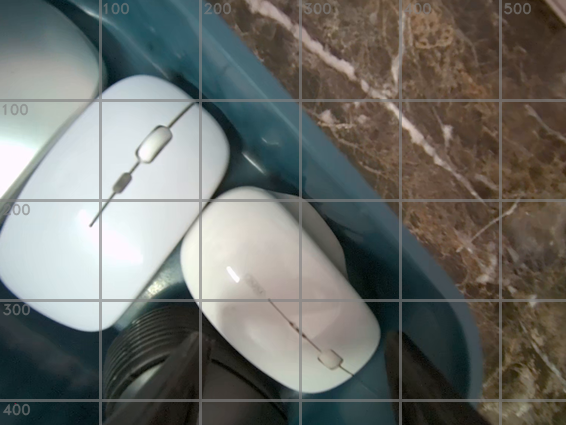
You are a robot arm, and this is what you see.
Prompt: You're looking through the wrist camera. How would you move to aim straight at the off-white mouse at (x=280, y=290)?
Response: 0.6 cm left / 1.1 cm up

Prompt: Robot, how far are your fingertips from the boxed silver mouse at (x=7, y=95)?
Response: 13.9 cm

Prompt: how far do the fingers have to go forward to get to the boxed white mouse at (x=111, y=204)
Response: 2.6 cm

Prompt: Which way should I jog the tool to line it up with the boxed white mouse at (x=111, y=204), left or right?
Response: left

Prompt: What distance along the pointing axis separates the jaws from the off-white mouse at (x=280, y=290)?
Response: 1.6 cm

